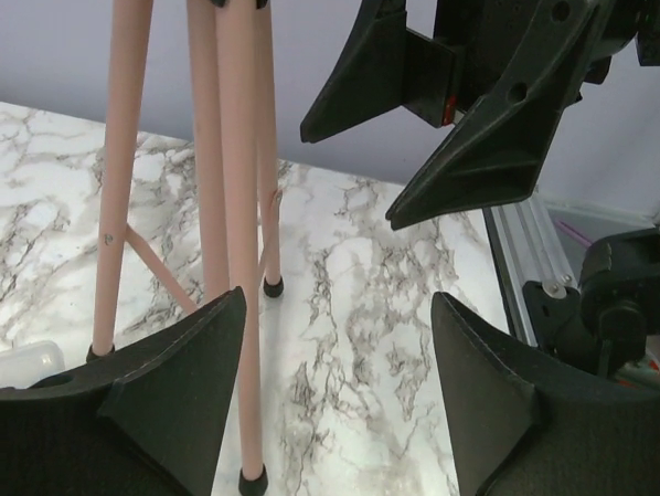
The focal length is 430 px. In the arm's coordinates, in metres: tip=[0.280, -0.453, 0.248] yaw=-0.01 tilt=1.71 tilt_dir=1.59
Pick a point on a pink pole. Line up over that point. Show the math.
Pink pole: at (134, 1)
Going straight down, the gripper lands: below the image
Gap right in the image ≈ -0.089 m
Gap up in the image ≈ 0.082 m
Image right, in the arm's axes = (cos(yaw), sin(yaw)) = (cos(-0.01), sin(-0.01)) = (1.000, -0.010)
Image up, in the arm's axes = (-sin(yaw), cos(yaw)) = (0.010, 1.000)
Move = gap right × image right + gap up × image up = -0.089 × (1.000, -0.010) + 0.082 × (0.010, 1.000) = (-0.088, 0.083) m
Goal = tip + move = (0.280, -0.453) + (-0.088, 0.083) = (0.192, -0.370) m
Distance to move = √((-0.088)² + 0.083²) = 0.121 m
Lined up before moving (within 0.02 m)? 0.121 ≥ 0.02, so no
